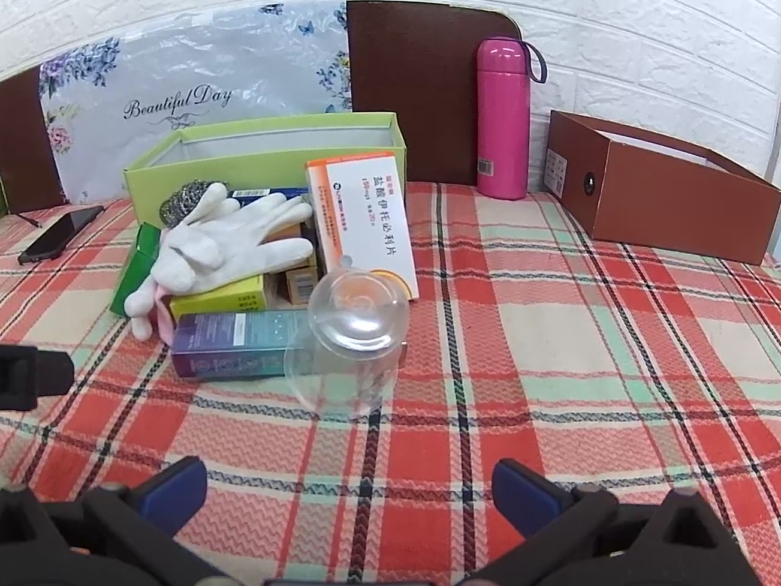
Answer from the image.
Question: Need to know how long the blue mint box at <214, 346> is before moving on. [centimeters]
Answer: 7.2 centimeters

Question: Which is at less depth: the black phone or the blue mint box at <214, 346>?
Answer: the blue mint box

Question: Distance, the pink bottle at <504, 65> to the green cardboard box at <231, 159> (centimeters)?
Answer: 31.6 centimeters

